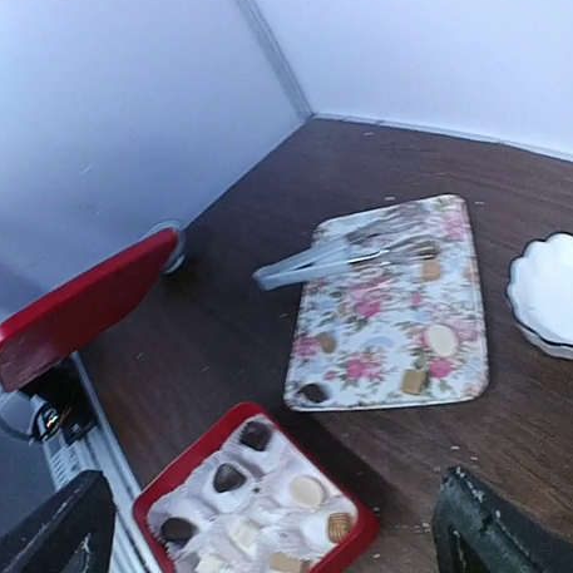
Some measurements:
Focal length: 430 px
Question: Suppose a robot drags the flowered tray at <389, 335> a little to the right. Relative to the image, is that toward the centre or away from the centre?
Answer: Away from the centre

Question: Suppose two copies of the flowered tray at <389, 335> slid sideways at the same speed in opposite directions. Which way, left or right, is the one that exits the photo first going?
Answer: Right

